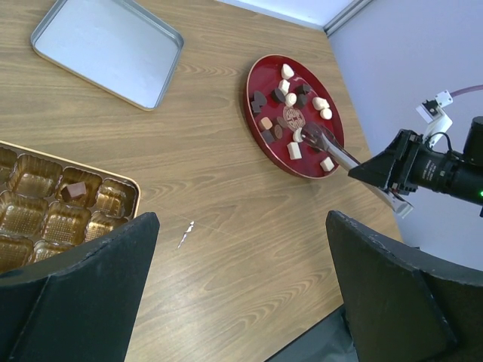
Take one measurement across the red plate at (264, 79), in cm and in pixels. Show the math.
Actual size ≈ 29.5 cm
Opposite edges: (260, 58), (324, 176)
Size in pixels = √((324 − 260)² + (176 − 58)²) = 134 px
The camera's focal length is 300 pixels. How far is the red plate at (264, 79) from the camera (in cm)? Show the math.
Depth = focal length × actual size ÷ size in pixels = 300 × 29.5 ÷ 134 = 66.0 cm
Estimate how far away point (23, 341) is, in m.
0.063
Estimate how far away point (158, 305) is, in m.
0.393
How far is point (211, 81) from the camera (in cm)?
56.4
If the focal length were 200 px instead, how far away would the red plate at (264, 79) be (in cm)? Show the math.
Depth = focal length × actual size ÷ size in pixels = 200 × 29.5 ÷ 134 = 44.0 cm
